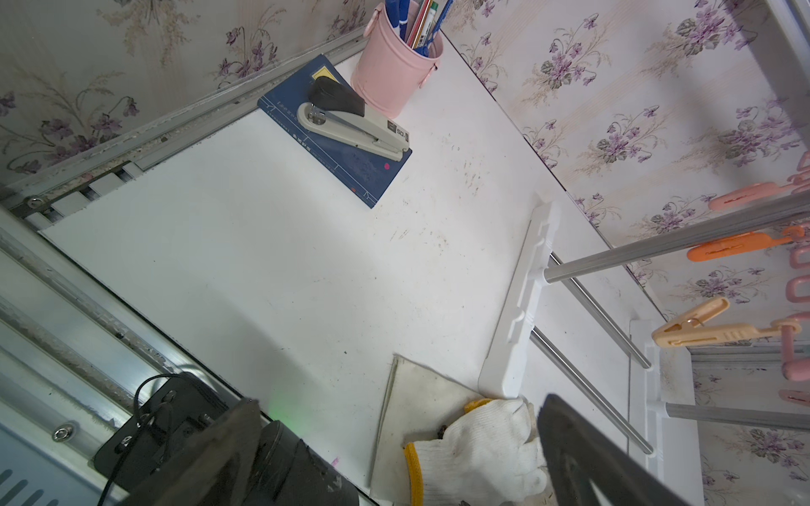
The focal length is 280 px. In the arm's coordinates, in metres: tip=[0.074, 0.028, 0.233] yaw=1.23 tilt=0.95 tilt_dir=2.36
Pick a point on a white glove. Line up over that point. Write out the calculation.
White glove: pixel (479, 466)
Where the gripper would land: (283, 379)
Error right in the picture ≈ 0.209 m
Error up in the picture ≈ -0.086 m
Picture right, in the arm's axes = (cos(yaw), sin(yaw)) = (cos(1.23), sin(1.23)) = (0.334, 0.942)
Picture up, in the arm's axes = (-sin(yaw), cos(yaw)) = (-0.942, 0.334)
Move = error right × picture right + error up × picture up = 0.209 × (0.334, 0.942) + (-0.086) × (-0.942, 0.334) = (0.151, 0.168) m
Goal = tip + move = (0.074, 0.028) + (0.151, 0.168) = (0.225, 0.196) m
Length of the move = √(0.151² + 0.168²) = 0.226 m
Lined up already (within 0.02 m)? 0.226 ≥ 0.02, so no
